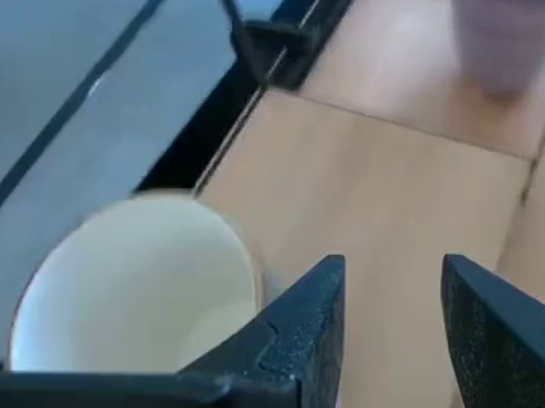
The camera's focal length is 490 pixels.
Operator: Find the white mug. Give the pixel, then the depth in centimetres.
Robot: 144,307, 18 centimetres
